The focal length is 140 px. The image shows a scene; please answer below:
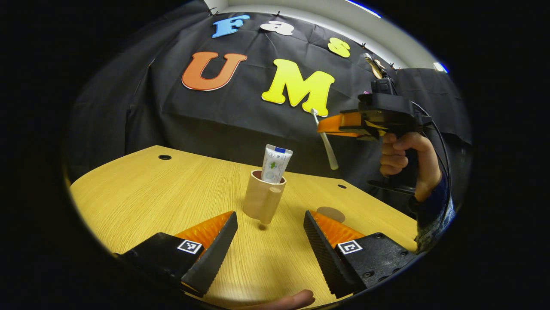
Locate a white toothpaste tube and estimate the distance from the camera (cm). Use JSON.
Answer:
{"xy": [276, 163], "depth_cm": 24.1}

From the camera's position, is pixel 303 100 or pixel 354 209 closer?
pixel 354 209

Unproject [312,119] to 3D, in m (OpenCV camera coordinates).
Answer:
(0.190, -0.214, 0.630)

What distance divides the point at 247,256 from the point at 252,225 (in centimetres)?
8.2

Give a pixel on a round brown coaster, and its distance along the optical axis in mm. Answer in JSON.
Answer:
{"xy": [331, 214], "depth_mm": 320}

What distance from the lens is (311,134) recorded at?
25.56 inches

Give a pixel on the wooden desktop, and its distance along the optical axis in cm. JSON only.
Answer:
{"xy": [163, 198], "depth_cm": 19.5}

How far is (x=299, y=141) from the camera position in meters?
0.647

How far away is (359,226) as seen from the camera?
0.270 m

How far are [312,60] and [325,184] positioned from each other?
76.5cm

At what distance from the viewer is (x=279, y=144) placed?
62.9 centimetres

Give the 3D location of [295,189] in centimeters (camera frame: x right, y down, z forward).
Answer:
(7.6, 12.3, 45.7)

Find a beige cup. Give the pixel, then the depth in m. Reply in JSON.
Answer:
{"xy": [262, 196], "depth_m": 0.247}

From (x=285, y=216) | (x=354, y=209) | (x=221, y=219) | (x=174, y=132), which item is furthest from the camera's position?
(x=174, y=132)

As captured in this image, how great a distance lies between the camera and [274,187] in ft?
0.820

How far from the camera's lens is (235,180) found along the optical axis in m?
0.416

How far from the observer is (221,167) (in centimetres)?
49.0

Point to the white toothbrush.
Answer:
[325, 142]

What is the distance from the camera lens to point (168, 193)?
0.714 ft

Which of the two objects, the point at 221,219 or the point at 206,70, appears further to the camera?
the point at 206,70

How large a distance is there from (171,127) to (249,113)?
0.377m

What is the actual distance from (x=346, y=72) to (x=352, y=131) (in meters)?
0.811
